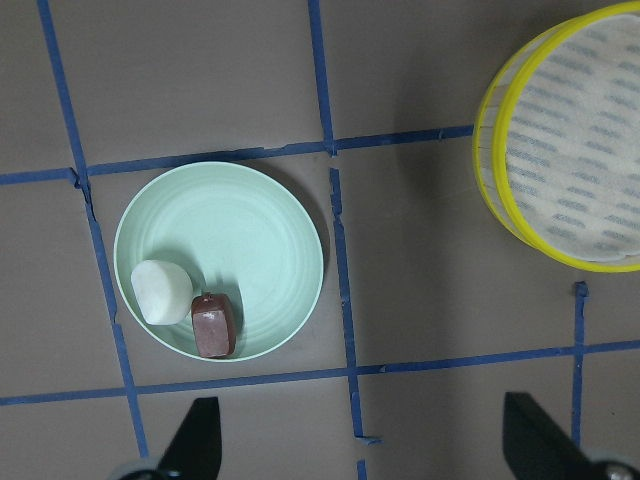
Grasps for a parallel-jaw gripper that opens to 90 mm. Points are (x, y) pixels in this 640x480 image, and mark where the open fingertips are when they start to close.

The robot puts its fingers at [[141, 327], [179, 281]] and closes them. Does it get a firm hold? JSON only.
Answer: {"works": true}

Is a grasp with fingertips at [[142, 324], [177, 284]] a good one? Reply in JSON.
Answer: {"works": true}

